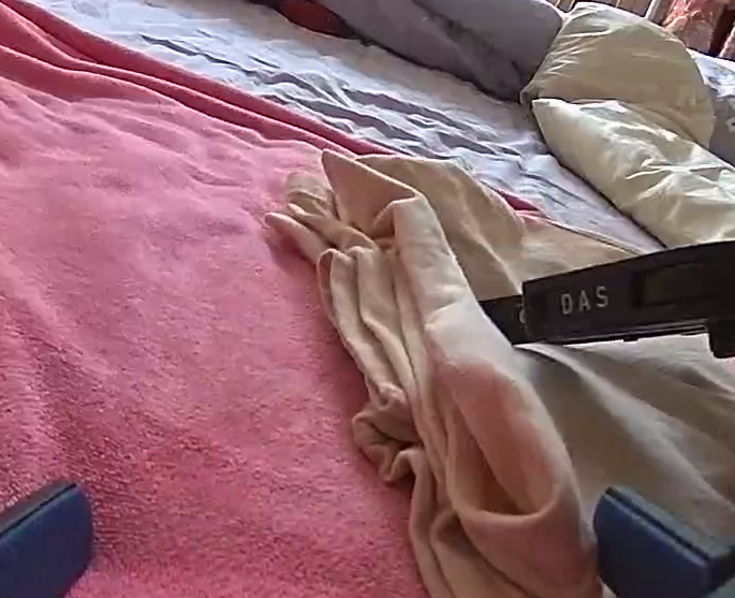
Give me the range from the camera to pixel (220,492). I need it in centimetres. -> 16.5 cm.
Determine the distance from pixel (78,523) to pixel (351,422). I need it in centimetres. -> 9.3 cm.
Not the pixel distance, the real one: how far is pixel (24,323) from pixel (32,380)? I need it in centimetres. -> 2.2 cm.
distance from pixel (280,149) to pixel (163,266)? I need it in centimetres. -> 18.9 cm.
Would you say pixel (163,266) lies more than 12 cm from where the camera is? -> Yep.
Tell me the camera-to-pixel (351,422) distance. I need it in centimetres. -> 20.8 cm.
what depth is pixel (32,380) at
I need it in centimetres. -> 16.9 cm.
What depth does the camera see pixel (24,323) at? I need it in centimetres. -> 18.5 cm.
